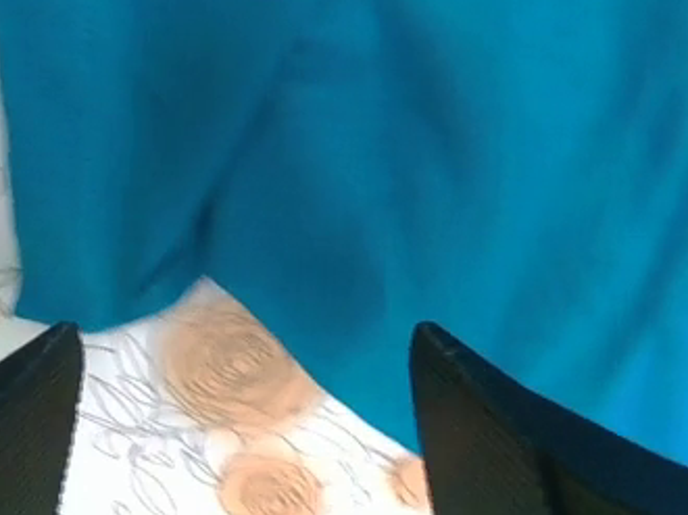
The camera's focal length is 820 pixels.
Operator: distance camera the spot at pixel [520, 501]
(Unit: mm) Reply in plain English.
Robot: I'd say 86 millimeters.
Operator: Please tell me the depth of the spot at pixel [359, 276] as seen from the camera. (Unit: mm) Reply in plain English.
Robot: Looks like 171 millimeters.
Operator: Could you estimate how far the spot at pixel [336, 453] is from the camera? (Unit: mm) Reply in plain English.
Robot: Roughly 201 millimeters.
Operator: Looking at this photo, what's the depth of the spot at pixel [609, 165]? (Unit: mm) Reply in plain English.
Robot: It's roughly 156 millimeters from the lens.
